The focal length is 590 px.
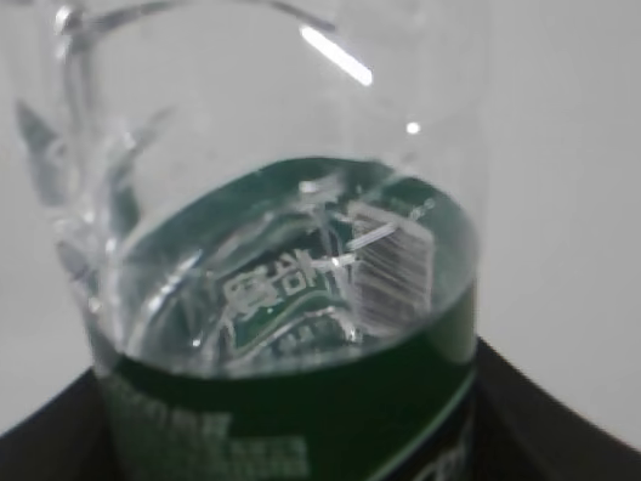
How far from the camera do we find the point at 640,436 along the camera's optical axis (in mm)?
355

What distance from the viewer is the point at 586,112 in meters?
0.352

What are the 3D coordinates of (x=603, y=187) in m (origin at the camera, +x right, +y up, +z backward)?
(0.164, 0.031, -0.353)

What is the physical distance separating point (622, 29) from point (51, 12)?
312 mm

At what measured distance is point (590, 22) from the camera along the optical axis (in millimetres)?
349

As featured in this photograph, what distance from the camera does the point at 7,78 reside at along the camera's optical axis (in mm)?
281

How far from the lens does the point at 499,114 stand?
358 millimetres

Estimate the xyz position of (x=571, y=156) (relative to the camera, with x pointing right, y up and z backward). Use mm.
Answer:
(147, 50, -355)

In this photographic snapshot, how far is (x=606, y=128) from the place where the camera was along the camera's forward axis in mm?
351

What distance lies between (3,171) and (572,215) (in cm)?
31.3

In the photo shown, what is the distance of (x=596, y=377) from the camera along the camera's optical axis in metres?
0.360

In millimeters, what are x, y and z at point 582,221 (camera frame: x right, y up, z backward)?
(153, 11, -356)

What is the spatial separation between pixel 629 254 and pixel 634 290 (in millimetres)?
21

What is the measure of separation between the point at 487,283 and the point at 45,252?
25.5cm

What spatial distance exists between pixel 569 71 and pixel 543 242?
0.101 meters

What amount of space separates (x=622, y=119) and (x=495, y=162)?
0.073 metres

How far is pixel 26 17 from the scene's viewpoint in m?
0.277

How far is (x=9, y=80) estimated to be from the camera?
0.925ft
